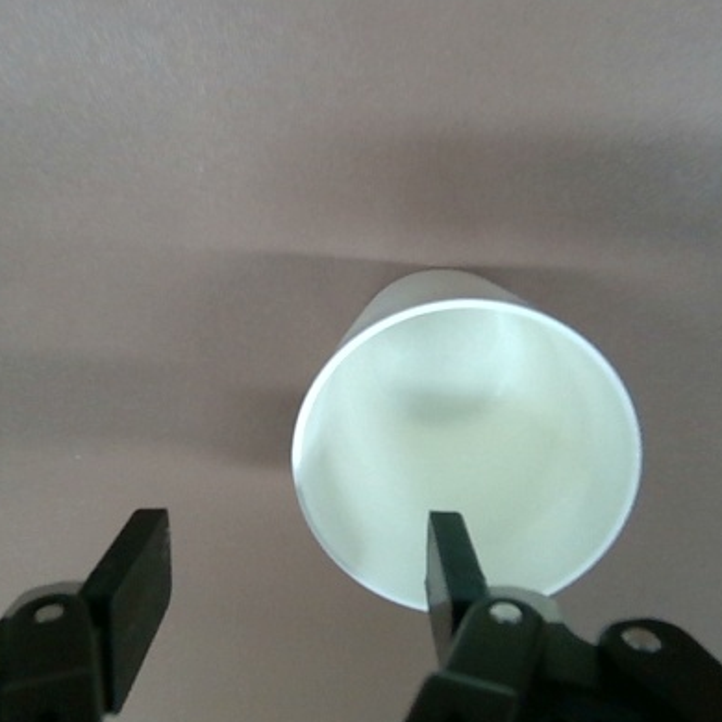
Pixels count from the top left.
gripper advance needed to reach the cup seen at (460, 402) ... 8 cm
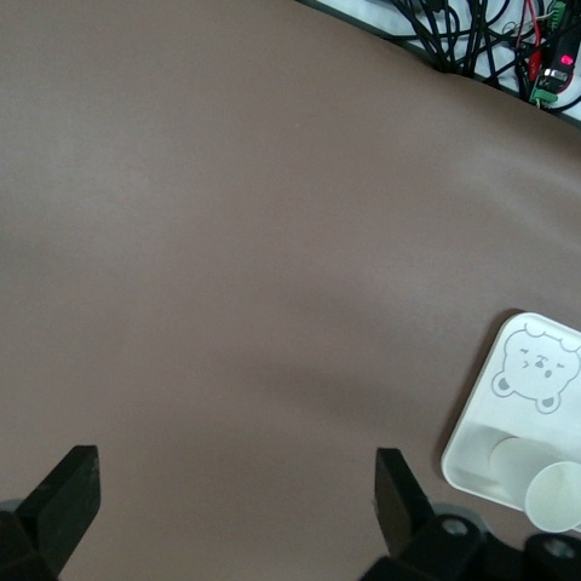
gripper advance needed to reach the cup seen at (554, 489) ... 29 cm
